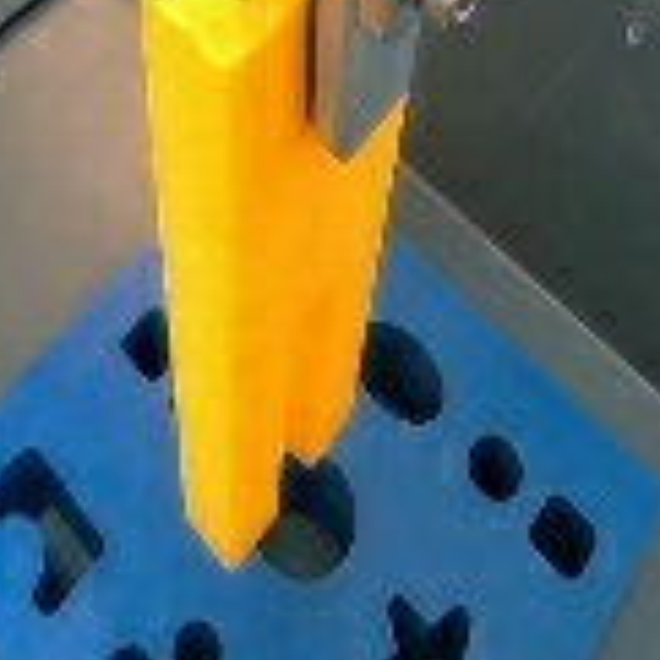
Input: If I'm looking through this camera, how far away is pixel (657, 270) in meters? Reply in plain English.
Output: About 0.426 m from the camera.
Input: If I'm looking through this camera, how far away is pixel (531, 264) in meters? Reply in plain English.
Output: About 0.469 m from the camera.
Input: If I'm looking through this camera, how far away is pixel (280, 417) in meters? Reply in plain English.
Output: About 0.214 m from the camera.
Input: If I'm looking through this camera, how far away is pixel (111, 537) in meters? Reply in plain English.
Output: About 0.342 m from the camera.
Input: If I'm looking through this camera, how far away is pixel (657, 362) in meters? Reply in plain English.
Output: About 0.444 m from the camera.
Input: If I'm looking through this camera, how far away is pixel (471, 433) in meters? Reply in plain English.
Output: About 0.375 m from the camera.
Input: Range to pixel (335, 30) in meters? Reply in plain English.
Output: Approximately 0.126 m.
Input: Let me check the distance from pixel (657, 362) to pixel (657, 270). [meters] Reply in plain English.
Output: About 0.039 m.
